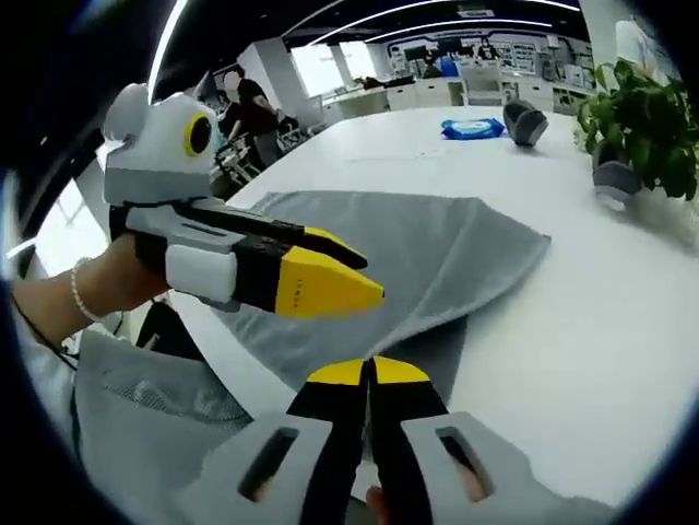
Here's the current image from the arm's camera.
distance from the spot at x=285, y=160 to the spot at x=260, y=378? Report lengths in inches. The direct distance between the spot at x=285, y=160 and the spot at x=260, y=378 works out to 34.6 inches.
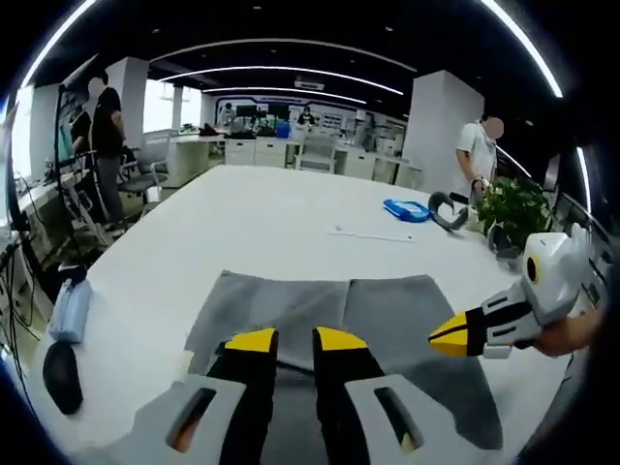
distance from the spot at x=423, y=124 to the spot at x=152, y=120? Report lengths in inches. The direct distance between the spot at x=423, y=124 and the spot at x=152, y=120 works out to 232.1 inches.
